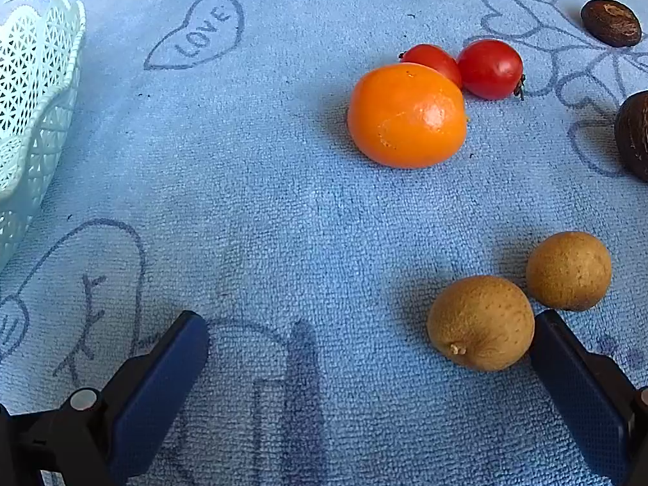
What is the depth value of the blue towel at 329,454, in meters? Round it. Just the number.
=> 0.09
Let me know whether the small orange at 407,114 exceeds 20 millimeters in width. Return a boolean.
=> True
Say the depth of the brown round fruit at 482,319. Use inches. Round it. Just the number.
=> 4
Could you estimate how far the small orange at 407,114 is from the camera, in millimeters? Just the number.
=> 121
